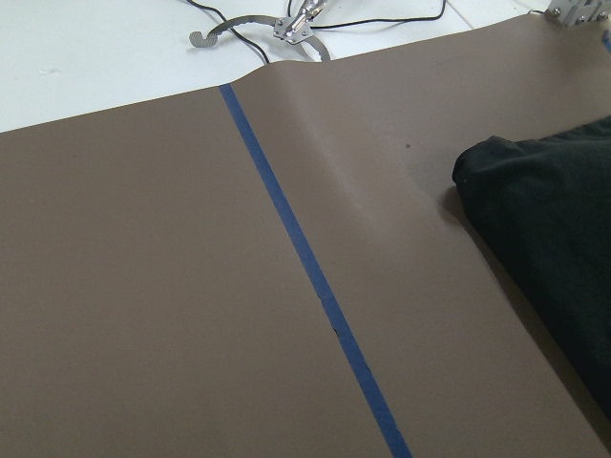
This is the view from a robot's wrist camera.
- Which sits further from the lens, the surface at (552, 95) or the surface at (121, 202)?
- The surface at (552, 95)
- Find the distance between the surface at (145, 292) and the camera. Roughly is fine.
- 0.28 m
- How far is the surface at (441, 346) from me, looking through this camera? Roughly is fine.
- 0.28 m
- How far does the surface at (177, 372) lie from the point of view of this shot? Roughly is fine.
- 0.26 m
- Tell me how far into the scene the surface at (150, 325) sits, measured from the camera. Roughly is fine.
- 0.27 m
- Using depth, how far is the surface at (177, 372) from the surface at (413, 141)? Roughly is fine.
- 0.25 m
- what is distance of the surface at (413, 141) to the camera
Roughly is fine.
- 0.37 m
